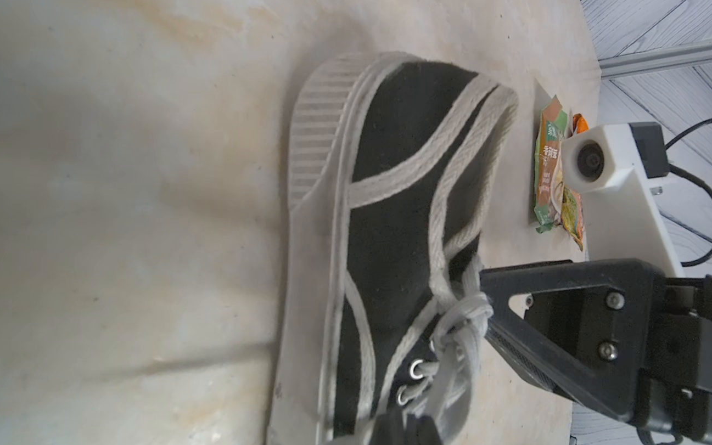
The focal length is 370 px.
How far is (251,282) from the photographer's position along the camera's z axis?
15.2 centimetres

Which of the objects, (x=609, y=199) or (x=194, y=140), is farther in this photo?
(x=609, y=199)

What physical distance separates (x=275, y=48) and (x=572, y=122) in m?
0.545

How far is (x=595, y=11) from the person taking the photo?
0.585 m

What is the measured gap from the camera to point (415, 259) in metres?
0.124

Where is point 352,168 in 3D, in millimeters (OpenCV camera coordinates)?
(0, -16, 119)

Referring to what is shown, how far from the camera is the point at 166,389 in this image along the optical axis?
0.132 m

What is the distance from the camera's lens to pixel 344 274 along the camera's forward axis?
11.9 cm

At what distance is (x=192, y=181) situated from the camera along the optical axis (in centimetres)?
13.3

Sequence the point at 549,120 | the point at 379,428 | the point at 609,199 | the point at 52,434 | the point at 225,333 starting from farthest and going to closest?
the point at 549,120 → the point at 609,199 → the point at 225,333 → the point at 52,434 → the point at 379,428

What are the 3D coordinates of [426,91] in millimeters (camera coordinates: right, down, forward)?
(25, -42, 123)

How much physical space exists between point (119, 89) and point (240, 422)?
12.0cm

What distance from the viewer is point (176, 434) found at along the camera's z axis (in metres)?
0.136

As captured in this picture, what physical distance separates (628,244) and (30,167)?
234mm

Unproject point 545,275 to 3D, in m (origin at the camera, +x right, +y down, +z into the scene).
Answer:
(0.085, 0.022, 0.157)

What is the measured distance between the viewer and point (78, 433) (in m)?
0.116

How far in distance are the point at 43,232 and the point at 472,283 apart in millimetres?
132

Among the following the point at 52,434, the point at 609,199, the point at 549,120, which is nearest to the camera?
the point at 52,434

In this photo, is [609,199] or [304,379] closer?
[304,379]

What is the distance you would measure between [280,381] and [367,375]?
0.047 metres

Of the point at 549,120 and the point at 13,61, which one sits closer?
the point at 13,61

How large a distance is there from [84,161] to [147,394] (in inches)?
2.79

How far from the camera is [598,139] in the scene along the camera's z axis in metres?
0.175
